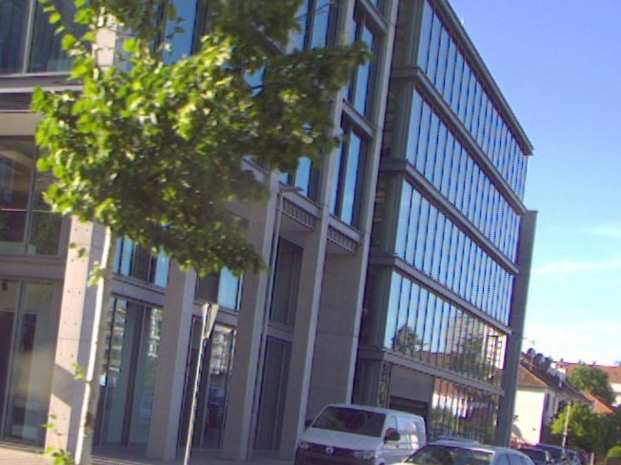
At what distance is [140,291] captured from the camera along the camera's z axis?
75.8ft

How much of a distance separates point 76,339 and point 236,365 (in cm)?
774

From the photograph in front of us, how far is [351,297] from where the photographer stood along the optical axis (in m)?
32.6

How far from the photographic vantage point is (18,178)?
75.8 feet

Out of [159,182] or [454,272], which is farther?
[454,272]

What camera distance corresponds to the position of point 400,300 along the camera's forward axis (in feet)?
124

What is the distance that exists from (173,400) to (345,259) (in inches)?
503

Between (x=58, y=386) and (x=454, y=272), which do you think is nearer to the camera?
(x=58, y=386)

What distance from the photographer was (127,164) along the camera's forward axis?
481cm

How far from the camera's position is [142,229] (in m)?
5.09

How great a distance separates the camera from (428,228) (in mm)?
40791

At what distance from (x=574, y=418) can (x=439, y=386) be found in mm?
39742

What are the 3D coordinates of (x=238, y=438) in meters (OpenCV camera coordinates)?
(-1.85, 5.23, 24.59)

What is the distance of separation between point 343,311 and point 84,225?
90.8ft

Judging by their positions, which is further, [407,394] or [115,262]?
[407,394]

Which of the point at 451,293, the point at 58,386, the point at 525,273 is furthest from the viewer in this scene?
the point at 525,273

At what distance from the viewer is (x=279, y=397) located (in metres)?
31.7

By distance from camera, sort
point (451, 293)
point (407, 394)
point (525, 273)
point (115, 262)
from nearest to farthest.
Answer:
point (115, 262) < point (407, 394) < point (451, 293) < point (525, 273)

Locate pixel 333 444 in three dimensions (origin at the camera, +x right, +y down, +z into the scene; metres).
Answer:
(0.51, 4.43, 20.49)

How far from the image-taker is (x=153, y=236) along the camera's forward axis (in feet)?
17.2

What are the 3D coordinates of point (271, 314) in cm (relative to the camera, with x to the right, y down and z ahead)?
(-127, 254, 3088)

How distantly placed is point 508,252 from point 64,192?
172 ft

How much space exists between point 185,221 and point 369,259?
31.7m
